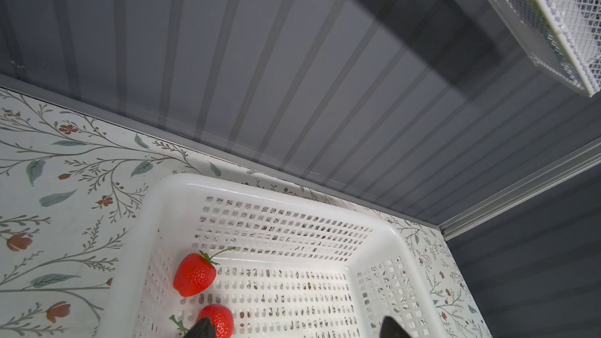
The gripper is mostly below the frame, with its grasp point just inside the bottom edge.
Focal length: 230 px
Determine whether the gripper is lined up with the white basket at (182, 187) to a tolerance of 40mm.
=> no
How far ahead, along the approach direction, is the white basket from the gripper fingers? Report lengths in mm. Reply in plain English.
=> I'd say 132mm.
